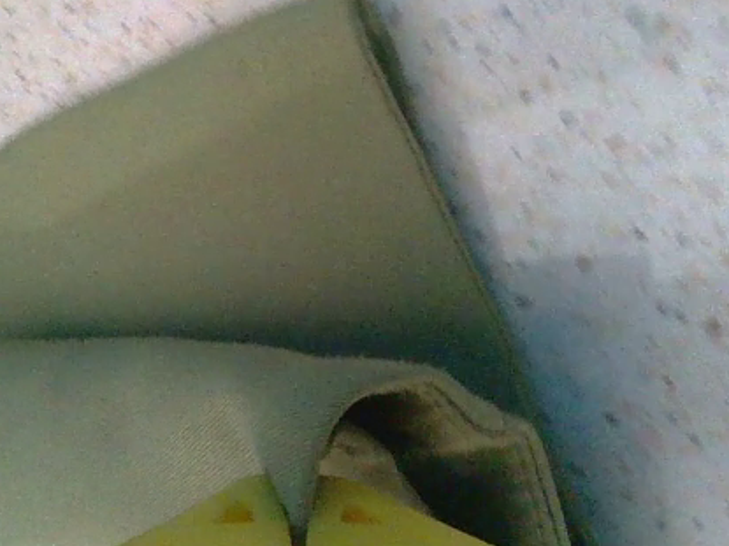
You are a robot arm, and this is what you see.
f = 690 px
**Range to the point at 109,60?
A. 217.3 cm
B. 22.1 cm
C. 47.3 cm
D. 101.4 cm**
B

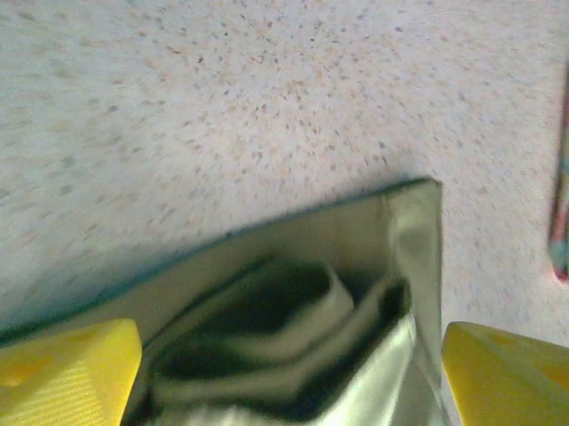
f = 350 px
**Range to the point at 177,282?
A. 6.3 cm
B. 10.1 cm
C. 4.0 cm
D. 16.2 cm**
D

